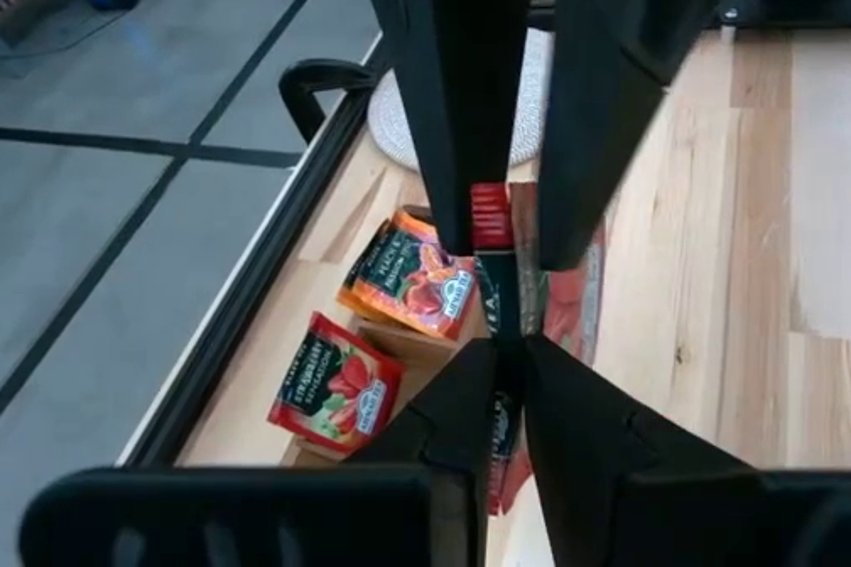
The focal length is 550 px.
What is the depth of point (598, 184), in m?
0.09
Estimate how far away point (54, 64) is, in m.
2.73
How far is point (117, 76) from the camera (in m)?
2.52
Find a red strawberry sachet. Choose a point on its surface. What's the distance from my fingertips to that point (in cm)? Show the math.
Where the fingertips would meet: at (511, 364), depth ≈ 11.0 cm
Red strawberry sachet: at (331, 407), depth ≈ 30.4 cm
Forward = object depth - fingertip depth = 30.4 - 11.0 = 19.4 cm
Right of the fingertips ≈ -8.2 cm
Down from the fingertips ≈ 5.8 cm
Straight-line distance = √(forward² + right² + down²) = √(19.4² + (-8.2)² + 5.8²) = 21.8 cm
